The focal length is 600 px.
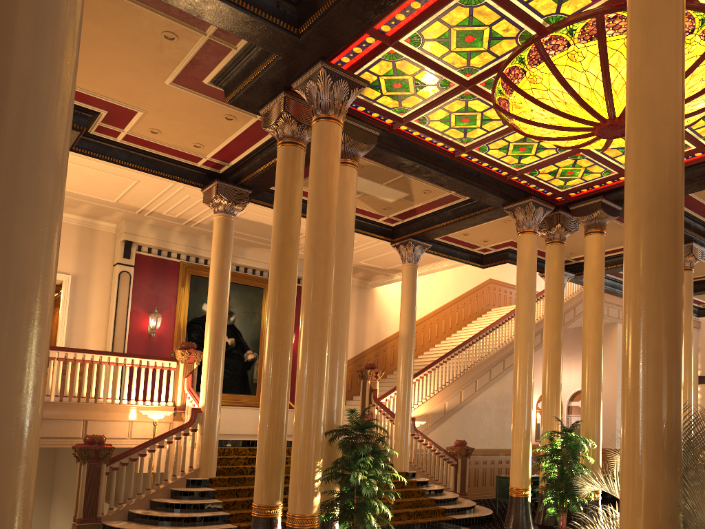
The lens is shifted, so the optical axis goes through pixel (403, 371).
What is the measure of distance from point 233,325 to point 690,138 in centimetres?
1108

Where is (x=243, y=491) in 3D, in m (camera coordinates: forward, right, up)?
(9.87, -2.55, -1.98)

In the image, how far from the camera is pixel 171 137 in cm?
923

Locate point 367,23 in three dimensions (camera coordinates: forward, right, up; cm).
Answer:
(598, -36, 348)

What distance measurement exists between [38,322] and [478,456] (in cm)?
1508

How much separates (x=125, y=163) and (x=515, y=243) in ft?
27.3

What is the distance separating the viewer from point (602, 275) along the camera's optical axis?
10.4m

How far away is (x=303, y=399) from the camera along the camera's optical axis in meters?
6.54

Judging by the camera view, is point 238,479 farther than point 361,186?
No

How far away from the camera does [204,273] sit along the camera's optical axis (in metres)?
15.0

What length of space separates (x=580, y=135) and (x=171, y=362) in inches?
305

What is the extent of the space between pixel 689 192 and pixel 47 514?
1815 cm

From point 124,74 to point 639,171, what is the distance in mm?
6801

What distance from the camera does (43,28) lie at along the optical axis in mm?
1477

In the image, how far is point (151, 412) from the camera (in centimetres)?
977

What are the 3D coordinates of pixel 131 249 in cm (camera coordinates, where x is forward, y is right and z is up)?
(1383, -623, 281)

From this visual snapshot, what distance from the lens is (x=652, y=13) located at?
373 centimetres

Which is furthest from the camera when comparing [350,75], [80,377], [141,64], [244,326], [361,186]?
[244,326]

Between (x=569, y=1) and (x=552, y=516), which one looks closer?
(x=569, y=1)

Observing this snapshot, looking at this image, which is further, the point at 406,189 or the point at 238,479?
the point at 406,189

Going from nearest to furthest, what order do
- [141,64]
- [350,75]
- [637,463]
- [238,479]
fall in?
[637,463] → [350,75] → [141,64] → [238,479]

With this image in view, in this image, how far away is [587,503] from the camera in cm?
1000

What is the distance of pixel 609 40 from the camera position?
6.18 m
